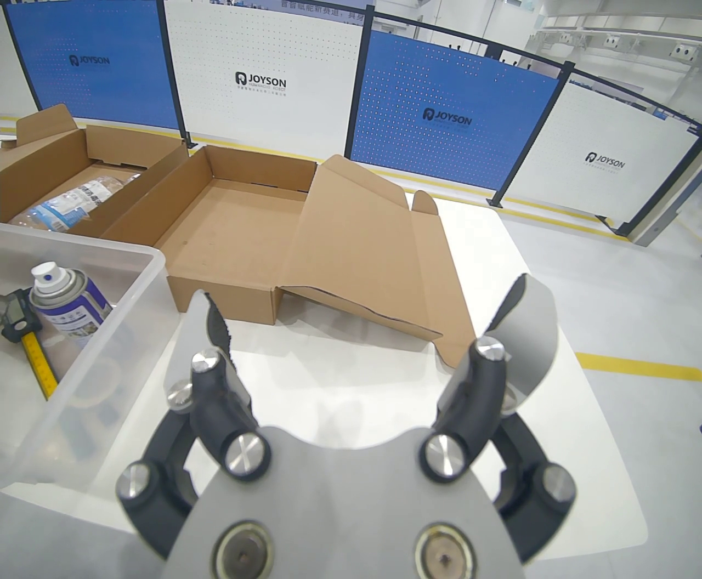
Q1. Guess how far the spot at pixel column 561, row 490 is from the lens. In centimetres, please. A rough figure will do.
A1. 6 centimeters

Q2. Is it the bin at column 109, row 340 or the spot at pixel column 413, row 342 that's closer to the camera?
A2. the bin at column 109, row 340

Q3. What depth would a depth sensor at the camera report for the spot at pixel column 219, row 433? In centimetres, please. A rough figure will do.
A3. 6 centimeters

